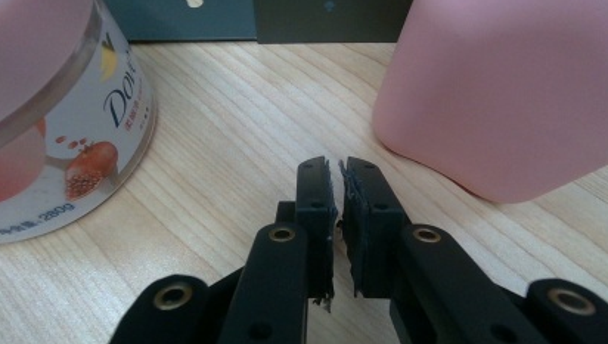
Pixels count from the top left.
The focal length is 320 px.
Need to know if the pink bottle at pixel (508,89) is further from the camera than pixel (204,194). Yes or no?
no
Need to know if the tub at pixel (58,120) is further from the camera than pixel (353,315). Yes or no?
no
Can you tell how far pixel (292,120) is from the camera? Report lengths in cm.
about 13.5 centimetres
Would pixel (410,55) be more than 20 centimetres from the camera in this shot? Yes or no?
no
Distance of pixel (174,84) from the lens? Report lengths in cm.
about 14.1 centimetres
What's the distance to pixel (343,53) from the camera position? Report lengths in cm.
about 15.2 centimetres
